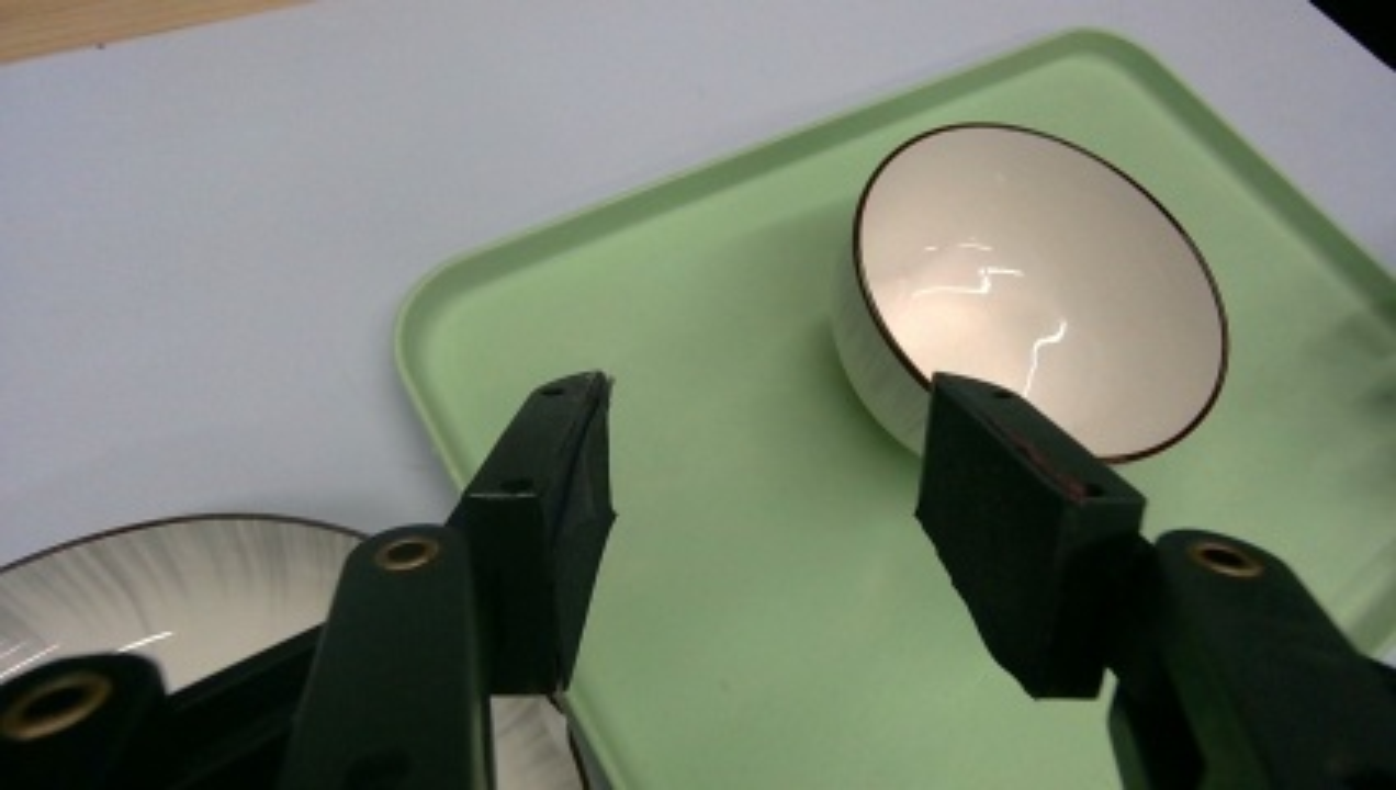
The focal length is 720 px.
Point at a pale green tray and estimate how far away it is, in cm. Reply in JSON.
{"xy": [788, 666], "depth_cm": 20.9}
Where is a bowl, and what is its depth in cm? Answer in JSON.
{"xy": [1025, 281], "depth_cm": 25.0}
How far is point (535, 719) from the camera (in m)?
0.17
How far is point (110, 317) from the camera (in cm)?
22.1
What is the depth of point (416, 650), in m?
0.06
